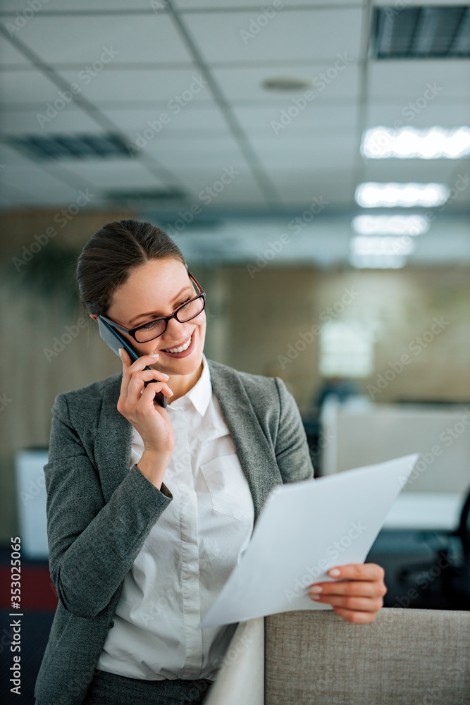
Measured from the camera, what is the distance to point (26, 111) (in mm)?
3451

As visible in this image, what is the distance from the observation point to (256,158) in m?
4.42

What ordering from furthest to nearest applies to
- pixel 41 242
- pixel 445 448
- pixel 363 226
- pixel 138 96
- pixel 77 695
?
1. pixel 363 226
2. pixel 41 242
3. pixel 445 448
4. pixel 138 96
5. pixel 77 695

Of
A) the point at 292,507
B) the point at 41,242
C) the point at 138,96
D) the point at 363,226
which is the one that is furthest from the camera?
the point at 363,226

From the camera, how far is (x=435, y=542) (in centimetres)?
466

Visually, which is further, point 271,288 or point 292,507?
point 271,288

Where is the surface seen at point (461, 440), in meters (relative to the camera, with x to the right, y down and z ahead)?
(1.74, 0.67, 4.50)

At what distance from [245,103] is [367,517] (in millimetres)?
2934

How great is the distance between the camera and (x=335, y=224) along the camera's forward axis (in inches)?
253

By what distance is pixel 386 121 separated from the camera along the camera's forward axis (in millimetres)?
3678

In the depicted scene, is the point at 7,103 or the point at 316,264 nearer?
the point at 7,103

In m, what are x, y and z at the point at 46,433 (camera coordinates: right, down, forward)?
(-1.73, 0.74, 5.38)

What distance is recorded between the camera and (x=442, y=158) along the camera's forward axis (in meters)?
4.47

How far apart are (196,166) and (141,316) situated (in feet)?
12.2

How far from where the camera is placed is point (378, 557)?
4578 mm

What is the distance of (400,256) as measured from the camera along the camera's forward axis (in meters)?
7.20

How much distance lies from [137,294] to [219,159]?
11.6 feet

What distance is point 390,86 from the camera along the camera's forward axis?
314 cm

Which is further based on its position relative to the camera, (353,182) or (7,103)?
(353,182)

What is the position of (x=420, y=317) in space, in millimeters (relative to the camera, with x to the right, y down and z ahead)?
(2282, -430, 7215)

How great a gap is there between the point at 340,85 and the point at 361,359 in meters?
4.16

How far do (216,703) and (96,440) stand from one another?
53 centimetres

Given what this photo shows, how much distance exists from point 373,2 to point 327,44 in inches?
13.9
